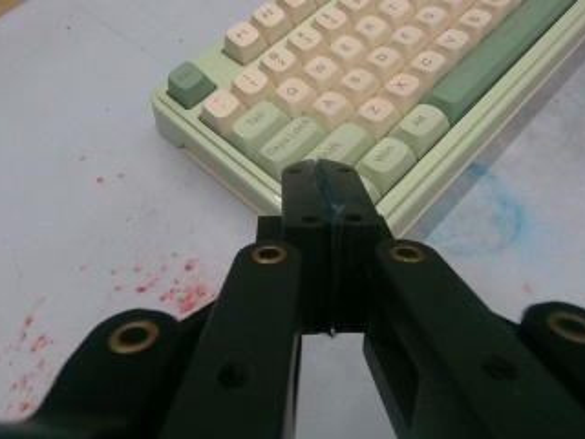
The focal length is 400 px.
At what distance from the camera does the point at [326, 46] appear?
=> 20.2 cm
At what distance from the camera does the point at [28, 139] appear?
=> 25.0 cm
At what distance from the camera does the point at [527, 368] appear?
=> 5.2 cm
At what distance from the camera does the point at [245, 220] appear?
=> 19.3 cm
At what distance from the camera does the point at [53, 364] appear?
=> 17.1 cm
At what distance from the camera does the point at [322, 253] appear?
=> 8.8 cm
